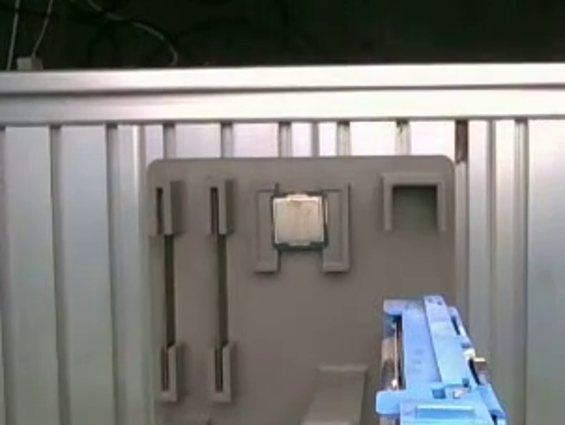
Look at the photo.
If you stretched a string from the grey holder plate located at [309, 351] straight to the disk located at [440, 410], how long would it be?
Estimated: 37 cm.

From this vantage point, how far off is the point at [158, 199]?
About 50 cm from the camera.

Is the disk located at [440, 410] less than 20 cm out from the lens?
yes

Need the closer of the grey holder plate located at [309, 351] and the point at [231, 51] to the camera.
Looks like the grey holder plate located at [309, 351].

